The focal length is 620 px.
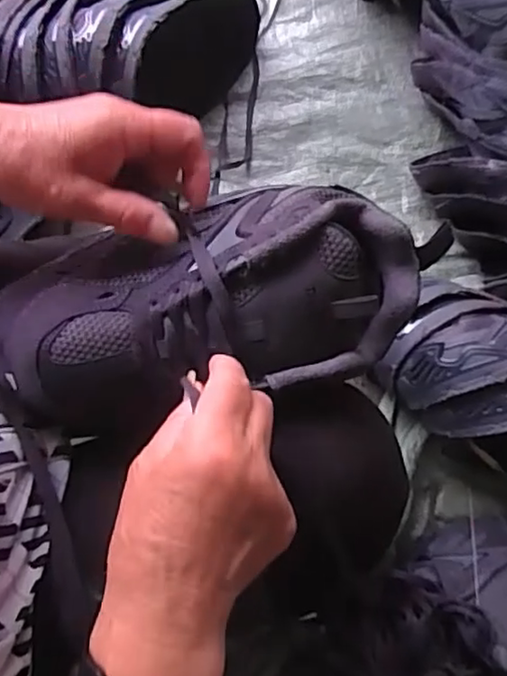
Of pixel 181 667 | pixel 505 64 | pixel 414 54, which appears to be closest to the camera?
pixel 181 667

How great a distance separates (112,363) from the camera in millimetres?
334

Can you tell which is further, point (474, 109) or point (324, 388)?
point (474, 109)

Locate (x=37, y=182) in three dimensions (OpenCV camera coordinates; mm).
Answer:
(-111, -80, 308)

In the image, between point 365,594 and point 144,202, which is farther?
point 365,594

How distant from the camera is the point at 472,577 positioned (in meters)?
0.691

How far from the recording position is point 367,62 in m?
0.814

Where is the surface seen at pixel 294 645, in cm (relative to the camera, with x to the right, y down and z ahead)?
(4.1, 31.8, 67.0)

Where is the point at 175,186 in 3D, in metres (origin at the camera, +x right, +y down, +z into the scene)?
(-0.044, -0.086, 0.344)

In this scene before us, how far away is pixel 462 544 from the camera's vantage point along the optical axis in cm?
73.3

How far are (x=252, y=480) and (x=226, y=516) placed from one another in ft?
0.060

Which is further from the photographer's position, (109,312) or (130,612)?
(109,312)

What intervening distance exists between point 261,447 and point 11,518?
0.532 feet

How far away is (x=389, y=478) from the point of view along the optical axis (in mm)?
354

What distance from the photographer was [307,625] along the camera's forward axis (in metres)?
0.668

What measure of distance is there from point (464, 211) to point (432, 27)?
8.55 inches

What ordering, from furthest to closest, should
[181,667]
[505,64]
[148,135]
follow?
1. [505,64]
2. [148,135]
3. [181,667]

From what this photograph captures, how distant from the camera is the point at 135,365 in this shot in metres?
0.336

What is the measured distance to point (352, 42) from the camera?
82.1 cm

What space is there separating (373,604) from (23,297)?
490 mm

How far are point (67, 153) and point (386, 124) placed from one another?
1.979ft

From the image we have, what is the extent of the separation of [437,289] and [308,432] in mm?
382

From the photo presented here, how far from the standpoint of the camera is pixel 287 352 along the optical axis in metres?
0.338
